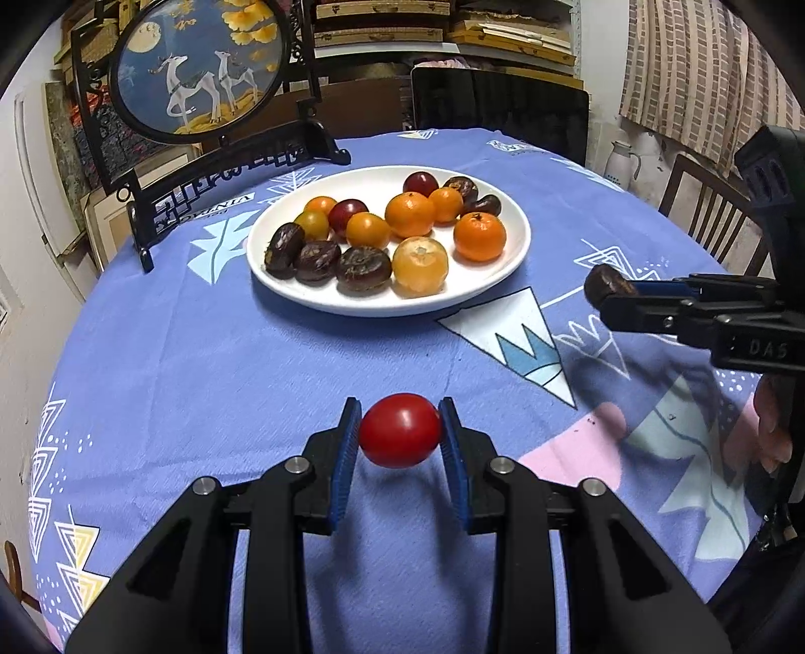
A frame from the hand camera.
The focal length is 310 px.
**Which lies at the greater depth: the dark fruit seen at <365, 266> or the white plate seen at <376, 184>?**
The white plate is further away.

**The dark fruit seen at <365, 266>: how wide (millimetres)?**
I'd estimate 40 millimetres.

